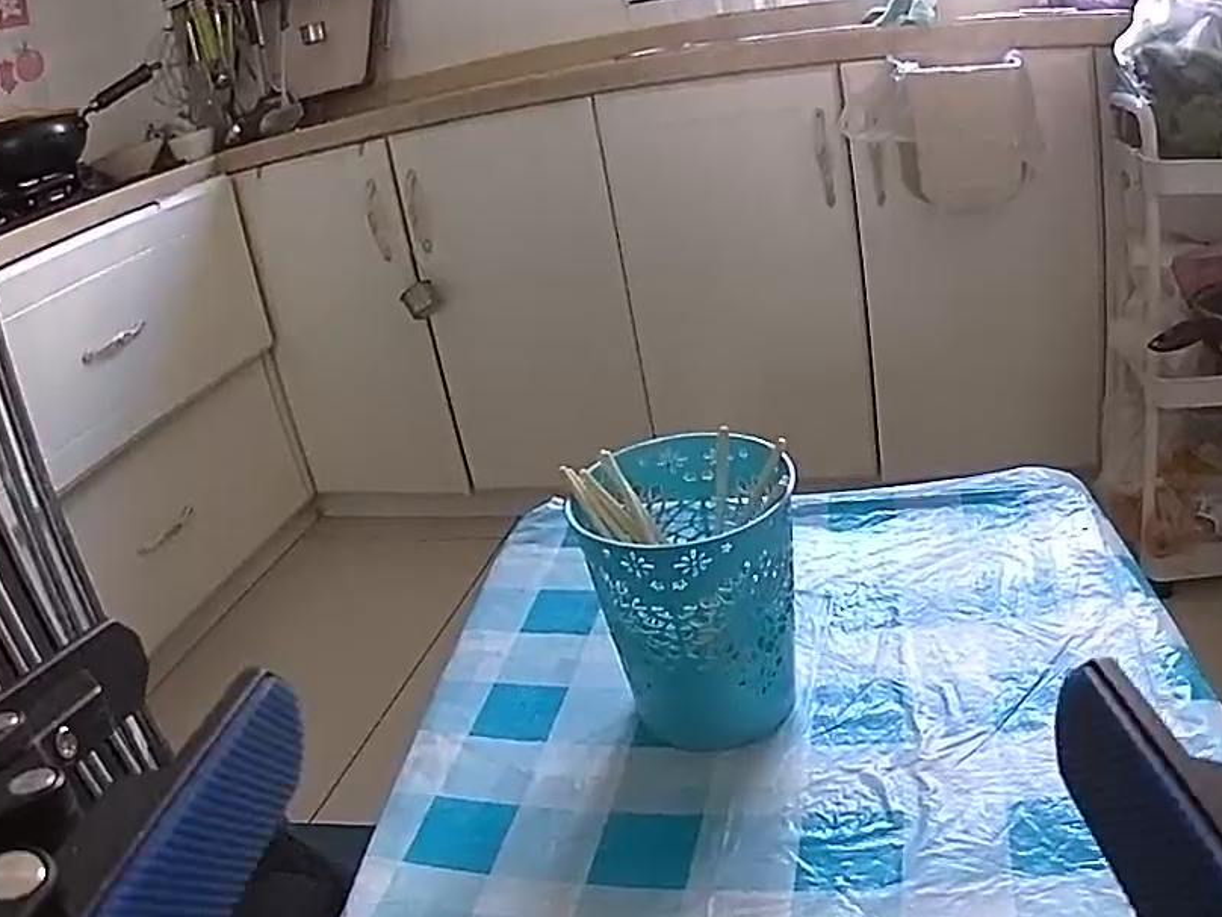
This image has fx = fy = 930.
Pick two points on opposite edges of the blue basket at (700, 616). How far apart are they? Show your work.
True span ≈ 19.1 cm
Edges: (680, 436), (680, 746)
Span in pixels = 746 − 436 = 310 px
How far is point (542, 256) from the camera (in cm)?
146.3
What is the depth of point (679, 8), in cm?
176.4
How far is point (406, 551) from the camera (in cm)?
167.9
